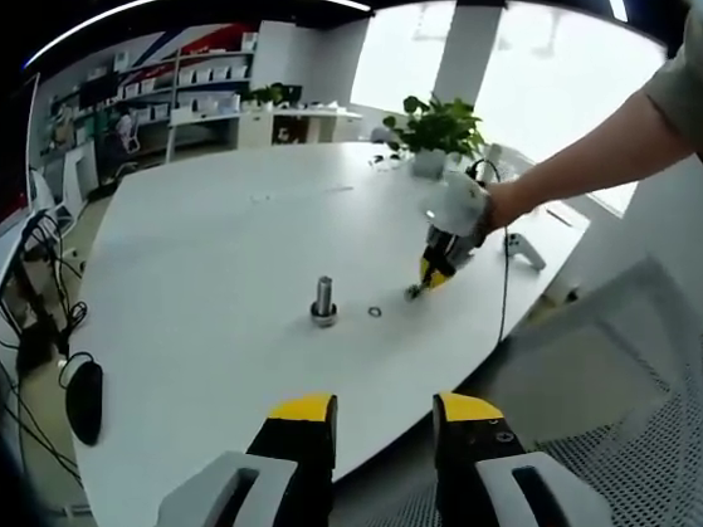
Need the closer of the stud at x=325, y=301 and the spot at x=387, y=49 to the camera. stud at x=325, y=301
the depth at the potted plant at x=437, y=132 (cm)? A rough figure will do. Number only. 93
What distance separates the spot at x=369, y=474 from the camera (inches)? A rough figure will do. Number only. 8
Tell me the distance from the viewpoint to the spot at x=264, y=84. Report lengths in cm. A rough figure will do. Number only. 440
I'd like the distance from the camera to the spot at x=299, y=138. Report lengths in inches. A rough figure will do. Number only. 139
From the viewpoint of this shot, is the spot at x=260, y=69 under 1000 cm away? Yes
